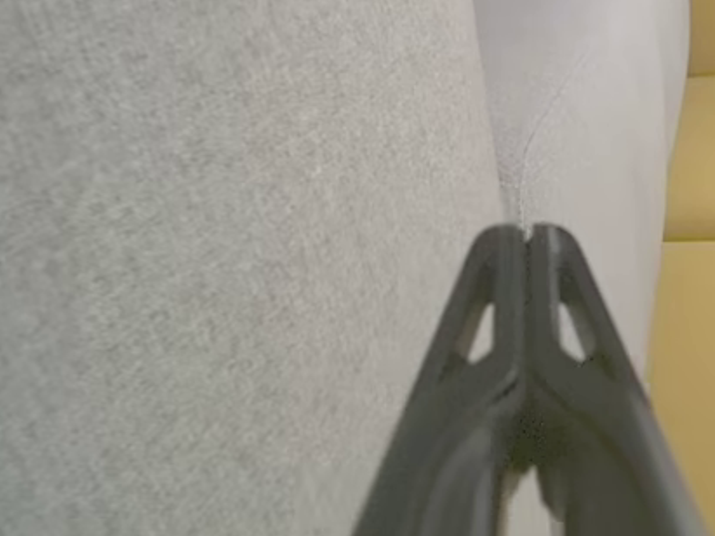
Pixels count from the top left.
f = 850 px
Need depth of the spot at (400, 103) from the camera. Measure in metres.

about 0.27 m

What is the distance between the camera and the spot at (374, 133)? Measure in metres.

about 0.25 m

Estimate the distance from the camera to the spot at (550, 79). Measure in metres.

about 0.76 m

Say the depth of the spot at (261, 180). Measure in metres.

about 0.19 m

